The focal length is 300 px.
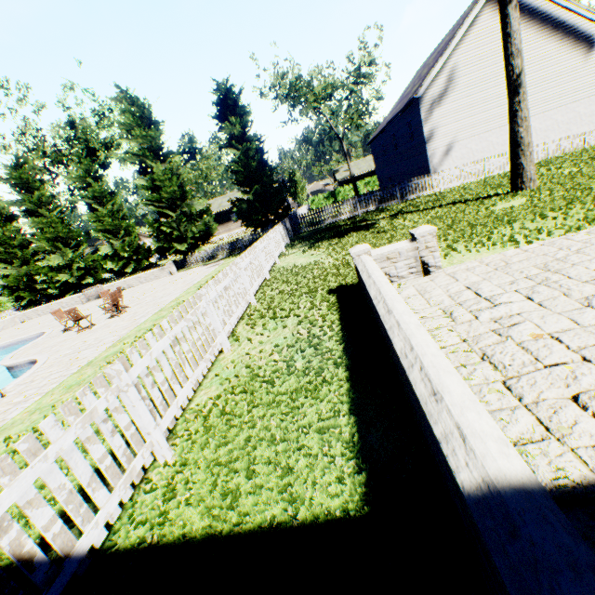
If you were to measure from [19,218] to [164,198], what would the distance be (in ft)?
49.5

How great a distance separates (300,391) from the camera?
4.00 m

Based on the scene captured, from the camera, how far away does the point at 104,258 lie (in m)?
25.2

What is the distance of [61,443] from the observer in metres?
2.56

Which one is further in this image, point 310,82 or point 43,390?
point 310,82

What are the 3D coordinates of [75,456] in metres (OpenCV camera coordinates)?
(-2.00, 1.44, 2.68)

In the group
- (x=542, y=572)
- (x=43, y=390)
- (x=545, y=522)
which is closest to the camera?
(x=542, y=572)

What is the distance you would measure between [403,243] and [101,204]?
2672cm

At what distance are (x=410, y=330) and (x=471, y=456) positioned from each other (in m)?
1.46

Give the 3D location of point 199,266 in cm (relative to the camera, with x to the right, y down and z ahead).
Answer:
(-748, -238, 2270)

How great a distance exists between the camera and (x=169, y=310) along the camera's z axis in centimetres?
1178

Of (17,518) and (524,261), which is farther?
(524,261)

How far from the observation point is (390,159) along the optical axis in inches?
1161

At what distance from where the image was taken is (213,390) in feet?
16.1

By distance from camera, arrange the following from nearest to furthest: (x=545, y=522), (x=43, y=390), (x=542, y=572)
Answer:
(x=542, y=572), (x=545, y=522), (x=43, y=390)

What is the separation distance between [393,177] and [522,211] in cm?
2385

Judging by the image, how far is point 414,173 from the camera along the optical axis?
23641mm

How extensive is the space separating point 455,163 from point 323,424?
22.1 meters

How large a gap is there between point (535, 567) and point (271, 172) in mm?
26831

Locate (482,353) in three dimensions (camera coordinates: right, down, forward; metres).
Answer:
(2.24, 0.68, 3.59)

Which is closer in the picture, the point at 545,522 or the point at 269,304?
the point at 545,522

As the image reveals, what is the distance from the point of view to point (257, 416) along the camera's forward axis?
390 cm

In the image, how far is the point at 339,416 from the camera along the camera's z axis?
341 centimetres
